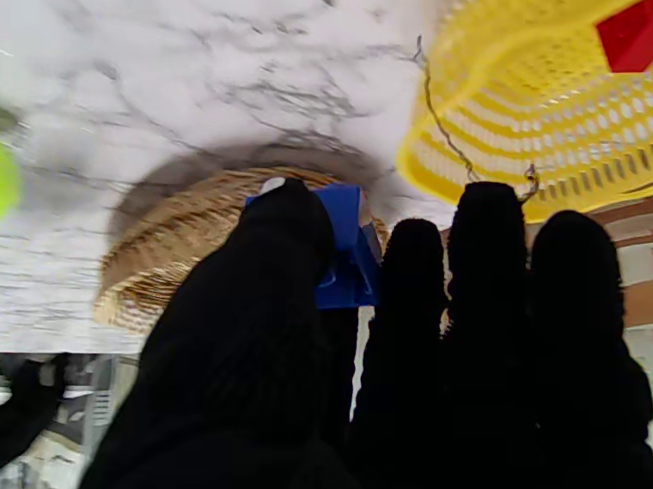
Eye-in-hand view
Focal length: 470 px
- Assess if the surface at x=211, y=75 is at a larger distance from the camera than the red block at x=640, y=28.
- Yes
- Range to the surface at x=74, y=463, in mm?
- 1910 millimetres
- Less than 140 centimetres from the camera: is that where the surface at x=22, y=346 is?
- Yes
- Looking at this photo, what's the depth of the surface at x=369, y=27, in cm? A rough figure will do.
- 23 centimetres
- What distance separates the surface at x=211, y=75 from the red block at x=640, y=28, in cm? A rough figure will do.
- 21 centimetres
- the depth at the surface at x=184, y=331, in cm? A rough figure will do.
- 7 centimetres
